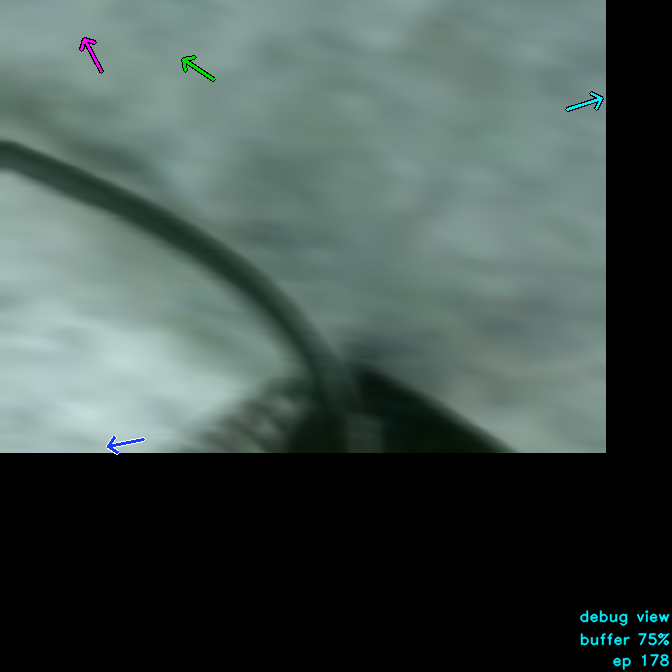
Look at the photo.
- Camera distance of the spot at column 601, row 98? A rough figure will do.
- Approx. 103 mm
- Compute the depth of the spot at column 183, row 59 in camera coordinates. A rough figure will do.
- Approx. 106 mm
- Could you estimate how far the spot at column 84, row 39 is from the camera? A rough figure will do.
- Approx. 106 mm
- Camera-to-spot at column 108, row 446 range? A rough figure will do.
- Approx. 127 mm
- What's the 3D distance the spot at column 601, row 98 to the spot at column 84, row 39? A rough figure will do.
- Approx. 60 mm
